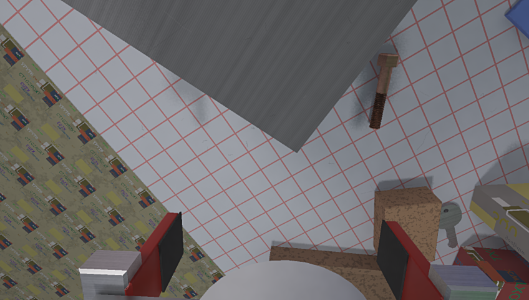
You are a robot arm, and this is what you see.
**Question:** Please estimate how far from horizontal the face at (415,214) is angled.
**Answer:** 0 deg

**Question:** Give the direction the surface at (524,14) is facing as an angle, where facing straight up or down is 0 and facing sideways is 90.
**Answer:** 8 deg

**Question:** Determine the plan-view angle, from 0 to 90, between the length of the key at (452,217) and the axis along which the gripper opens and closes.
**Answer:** 66 deg

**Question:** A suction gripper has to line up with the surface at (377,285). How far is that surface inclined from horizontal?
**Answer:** 0 deg

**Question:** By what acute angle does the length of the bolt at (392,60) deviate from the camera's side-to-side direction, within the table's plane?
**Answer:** 87 deg

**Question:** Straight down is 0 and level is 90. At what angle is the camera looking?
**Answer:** 23 deg

